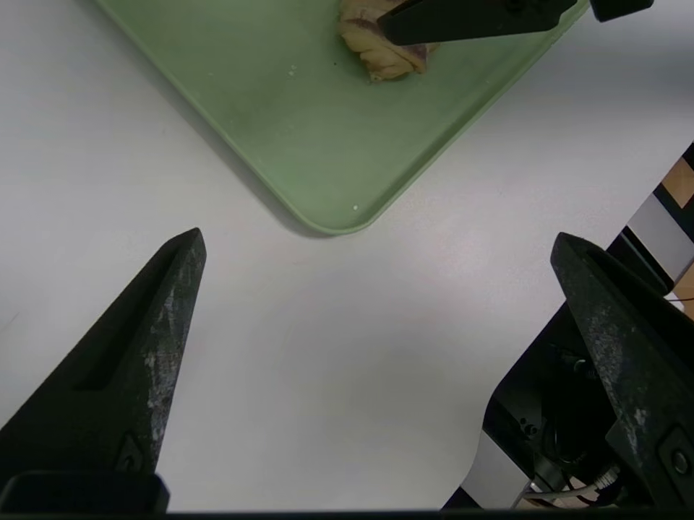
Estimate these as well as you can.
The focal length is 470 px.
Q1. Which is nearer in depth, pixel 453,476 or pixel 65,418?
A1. pixel 65,418

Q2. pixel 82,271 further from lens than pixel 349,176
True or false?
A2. false

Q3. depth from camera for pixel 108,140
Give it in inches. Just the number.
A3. 10.1

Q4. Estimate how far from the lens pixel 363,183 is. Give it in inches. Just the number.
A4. 11.6

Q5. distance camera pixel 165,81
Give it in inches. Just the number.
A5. 10.5

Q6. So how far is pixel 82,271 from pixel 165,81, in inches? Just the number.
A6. 4.6

